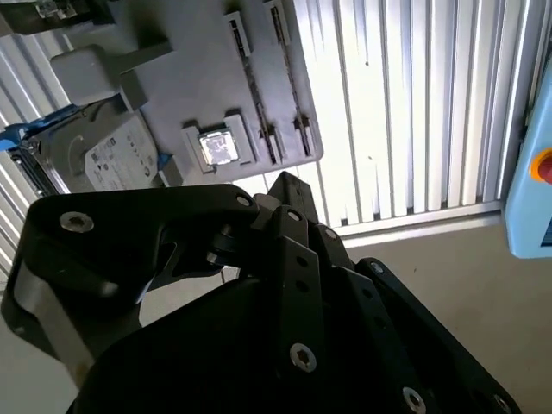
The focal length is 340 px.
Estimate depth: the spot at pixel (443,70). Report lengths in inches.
approximately 12.7 inches
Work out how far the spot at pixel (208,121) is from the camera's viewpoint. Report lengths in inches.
approximately 13.7 inches
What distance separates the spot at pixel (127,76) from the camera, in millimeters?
approximately 309 millimeters
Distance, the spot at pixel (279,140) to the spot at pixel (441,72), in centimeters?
approximately 16.9 centimeters
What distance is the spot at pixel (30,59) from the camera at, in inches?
approximately 12.9 inches
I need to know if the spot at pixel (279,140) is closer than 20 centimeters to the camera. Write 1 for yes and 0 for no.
0
